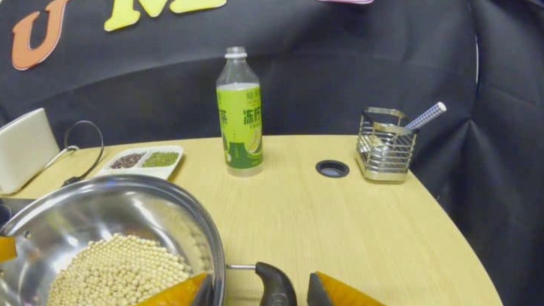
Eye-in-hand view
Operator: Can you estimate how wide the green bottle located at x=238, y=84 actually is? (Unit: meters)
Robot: Just about 0.057 m.
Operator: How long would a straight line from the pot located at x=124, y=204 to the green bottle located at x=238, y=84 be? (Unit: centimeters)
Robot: My estimate is 22.1 cm.
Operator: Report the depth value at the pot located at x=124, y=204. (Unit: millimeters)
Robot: I'd say 234 mm.
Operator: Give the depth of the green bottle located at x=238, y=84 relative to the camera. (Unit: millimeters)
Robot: Depth: 293 mm.
